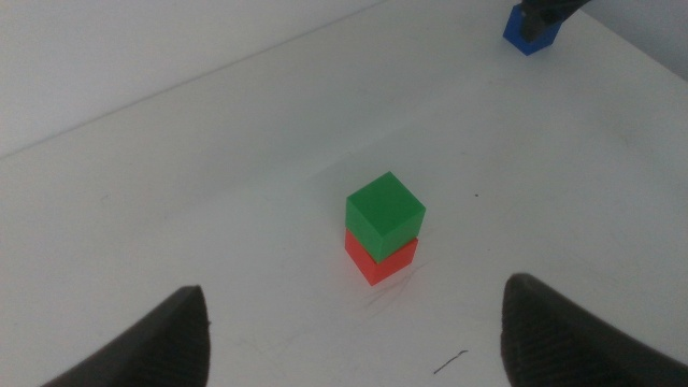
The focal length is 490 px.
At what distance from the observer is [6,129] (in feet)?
1.833

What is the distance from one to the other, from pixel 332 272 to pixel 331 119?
21.4 centimetres

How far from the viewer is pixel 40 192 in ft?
1.840

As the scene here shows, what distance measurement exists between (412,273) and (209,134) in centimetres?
30.7

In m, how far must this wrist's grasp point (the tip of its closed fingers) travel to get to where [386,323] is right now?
0.366

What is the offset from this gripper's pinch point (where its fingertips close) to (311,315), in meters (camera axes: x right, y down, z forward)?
(-0.041, 0.089, 0.358)

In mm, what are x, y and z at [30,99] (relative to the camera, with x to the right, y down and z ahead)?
(-358, -108, 548)

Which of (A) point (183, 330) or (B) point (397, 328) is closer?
(A) point (183, 330)

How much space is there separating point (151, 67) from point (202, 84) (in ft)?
0.241

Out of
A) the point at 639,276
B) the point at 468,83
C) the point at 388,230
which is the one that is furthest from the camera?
the point at 468,83

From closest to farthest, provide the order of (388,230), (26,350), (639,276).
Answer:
(388,230) → (26,350) → (639,276)

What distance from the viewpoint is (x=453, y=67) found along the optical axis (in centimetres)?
67.3

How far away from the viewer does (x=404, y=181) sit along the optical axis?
566 millimetres

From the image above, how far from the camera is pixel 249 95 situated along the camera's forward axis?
0.649m

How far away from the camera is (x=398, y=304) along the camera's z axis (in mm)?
482

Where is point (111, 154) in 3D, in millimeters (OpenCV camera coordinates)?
(-288, -50, 592)

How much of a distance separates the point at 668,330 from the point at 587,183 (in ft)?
0.574

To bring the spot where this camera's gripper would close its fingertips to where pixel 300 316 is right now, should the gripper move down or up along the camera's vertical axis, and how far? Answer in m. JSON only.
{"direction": "down", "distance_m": 0.089}

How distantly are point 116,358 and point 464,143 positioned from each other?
0.552 meters

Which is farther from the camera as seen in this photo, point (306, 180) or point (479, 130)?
point (479, 130)

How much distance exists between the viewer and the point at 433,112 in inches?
24.69

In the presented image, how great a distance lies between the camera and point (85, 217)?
1.777 ft

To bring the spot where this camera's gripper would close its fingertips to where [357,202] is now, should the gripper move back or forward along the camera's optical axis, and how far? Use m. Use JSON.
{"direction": "forward", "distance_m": 0.294}

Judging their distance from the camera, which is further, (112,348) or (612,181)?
(612,181)

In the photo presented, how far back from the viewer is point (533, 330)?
0.100m

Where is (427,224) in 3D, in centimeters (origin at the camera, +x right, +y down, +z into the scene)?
(8.6, 3.1, 53.3)

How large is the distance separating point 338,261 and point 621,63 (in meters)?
0.486
